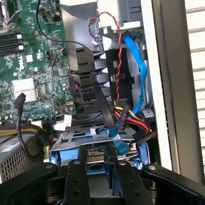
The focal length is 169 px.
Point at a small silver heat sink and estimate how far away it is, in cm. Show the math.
Pixel: (24, 89)
Opposite edges: (23, 79), (26, 102)
Apparent span = √((26 - 23)² + (102 - 79)²) = 23 px
Real span ≈ 4.4 cm
Distance from the camera = focal length × real span / apparent span = 169 × 4.4 / 23 = 32.3 cm
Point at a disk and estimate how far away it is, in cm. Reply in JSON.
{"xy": [95, 152], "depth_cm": 20.1}
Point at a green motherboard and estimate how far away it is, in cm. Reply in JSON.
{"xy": [11, 63], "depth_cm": 33.4}
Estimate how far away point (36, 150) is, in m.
0.307
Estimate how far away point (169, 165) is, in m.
0.180
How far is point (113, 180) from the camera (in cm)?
10.7
